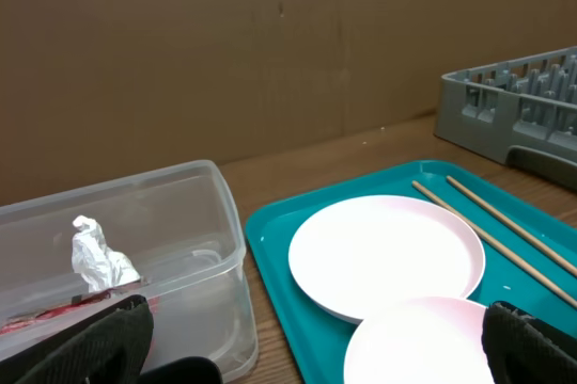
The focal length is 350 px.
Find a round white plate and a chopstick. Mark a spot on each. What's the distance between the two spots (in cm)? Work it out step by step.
Round white plate: at (386, 251), depth ≈ 36.0 cm
Chopstick: at (500, 246), depth ≈ 34.4 cm
Gap in the image plane ≈ 11.2 cm
Depth gap = 36.0 − 34.4 = 1.6 cm
Total distance = √(gap in the image plane² + depth gap²) = √(11.2² + 1.6²) = 11.3 cm
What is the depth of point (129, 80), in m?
0.504
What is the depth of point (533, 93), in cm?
63.5
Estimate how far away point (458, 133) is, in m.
0.575
